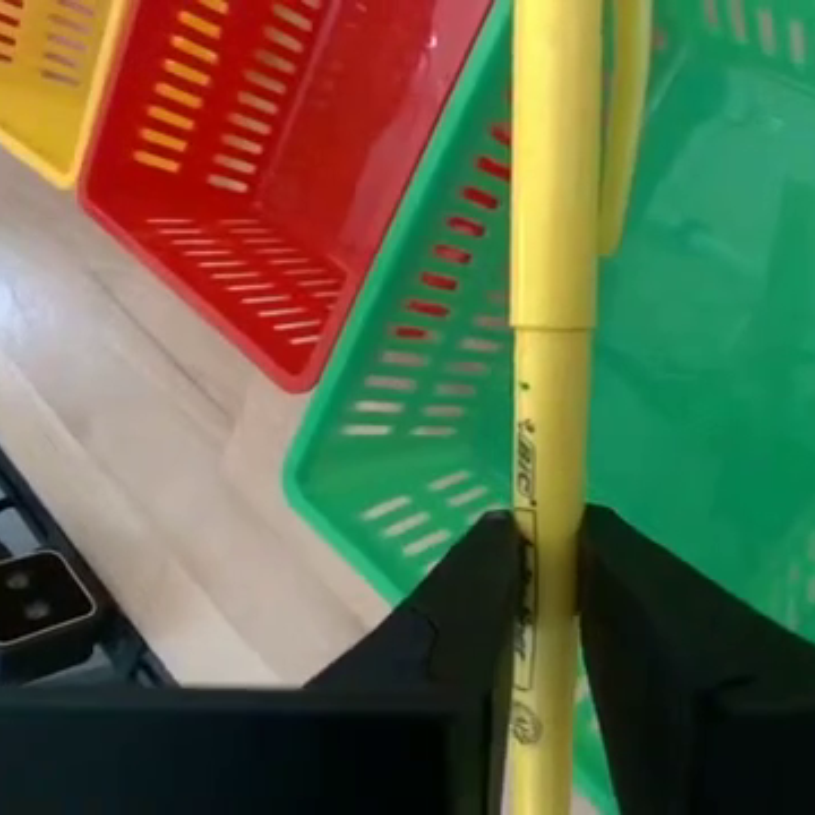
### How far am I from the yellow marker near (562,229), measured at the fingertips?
About 0.047 metres

